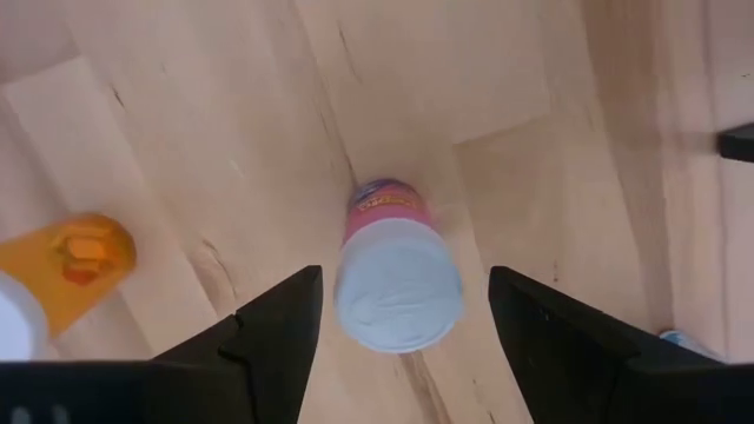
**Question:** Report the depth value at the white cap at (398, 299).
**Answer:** Its depth is about 11.0 cm.

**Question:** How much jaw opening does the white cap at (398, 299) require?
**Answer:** Probably around 3.5 cm.

